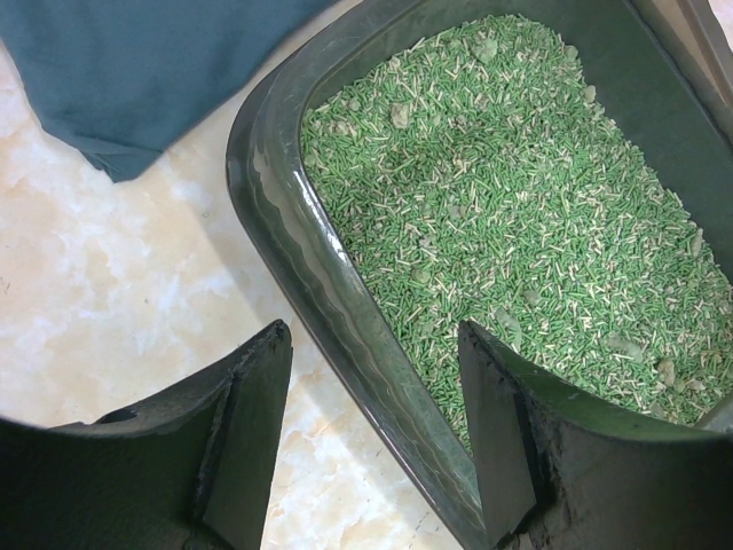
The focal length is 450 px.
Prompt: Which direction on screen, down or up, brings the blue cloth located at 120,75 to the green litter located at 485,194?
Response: down

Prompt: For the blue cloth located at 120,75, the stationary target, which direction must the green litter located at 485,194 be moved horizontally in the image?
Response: left

